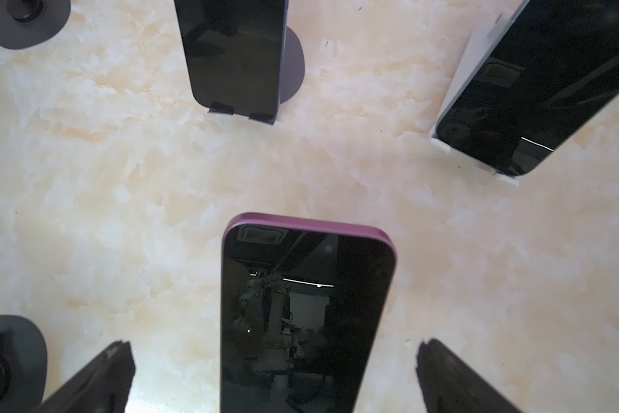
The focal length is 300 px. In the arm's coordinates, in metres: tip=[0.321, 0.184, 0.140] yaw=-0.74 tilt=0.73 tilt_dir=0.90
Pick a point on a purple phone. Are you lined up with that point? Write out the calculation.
Purple phone: at (305, 326)
Spot straight below the gripper: (275, 333)
Gap right in the picture ≈ 0.014 m
Gap up in the picture ≈ 0.003 m
Picture right, in the arm's axes = (cos(yaw), sin(yaw)) = (cos(-0.74), sin(-0.74)) = (0.738, -0.674)
Picture up, in the arm's axes = (-sin(yaw), cos(yaw)) = (0.674, 0.738)
Move = gap right * picture right + gap up * picture up = 0.014 * (0.738, -0.674) + 0.003 * (0.674, 0.738) = (0.012, -0.007) m
Goal = tip + move = (0.321, 0.184) + (0.012, -0.007) = (0.333, 0.177) m
Distance to move = sqrt(0.012^2 + (-0.007)^2) = 0.014 m
Lined up (within 0.02 m)? 0.014 < 0.02, so yes
